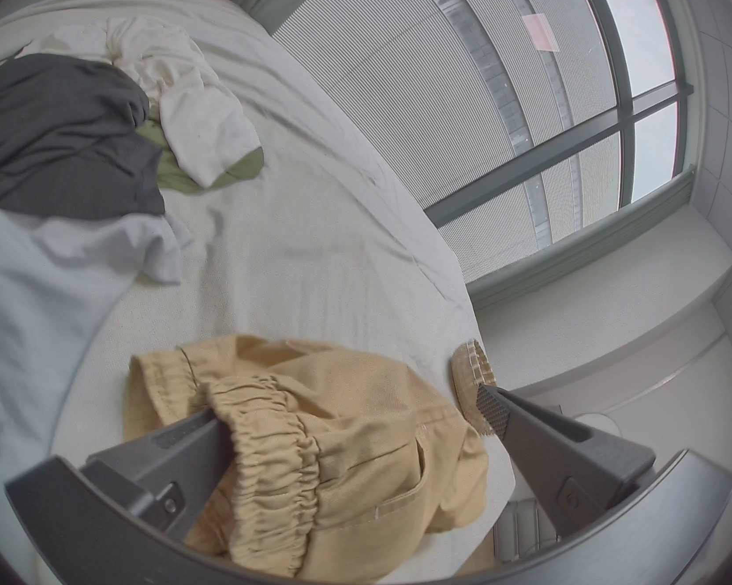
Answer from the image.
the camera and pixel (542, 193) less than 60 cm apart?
Nope.
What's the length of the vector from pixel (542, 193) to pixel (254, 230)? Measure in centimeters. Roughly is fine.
174 cm.
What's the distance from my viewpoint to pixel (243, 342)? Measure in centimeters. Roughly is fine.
16 cm.
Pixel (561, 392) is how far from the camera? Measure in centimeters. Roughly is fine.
169 cm.
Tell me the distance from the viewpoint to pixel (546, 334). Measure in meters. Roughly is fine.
1.54 m.
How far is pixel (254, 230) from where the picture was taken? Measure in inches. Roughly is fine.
9 in.
